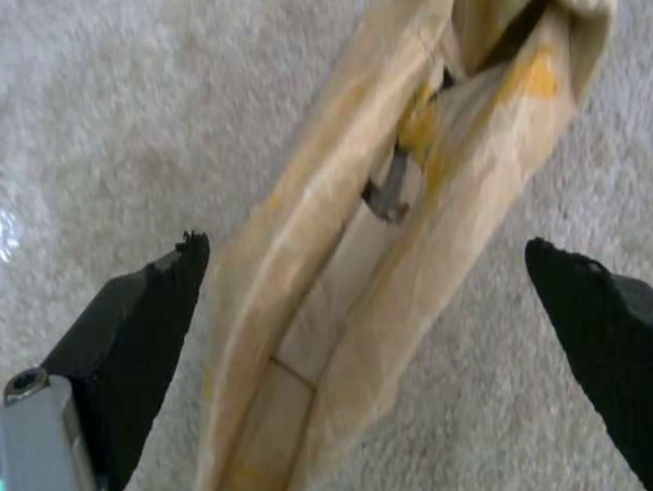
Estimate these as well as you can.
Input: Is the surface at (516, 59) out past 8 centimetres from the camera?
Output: yes
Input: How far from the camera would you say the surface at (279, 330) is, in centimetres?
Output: 13.0 centimetres
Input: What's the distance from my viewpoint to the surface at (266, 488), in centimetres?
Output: 13.0 centimetres
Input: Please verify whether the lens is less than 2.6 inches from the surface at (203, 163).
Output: no
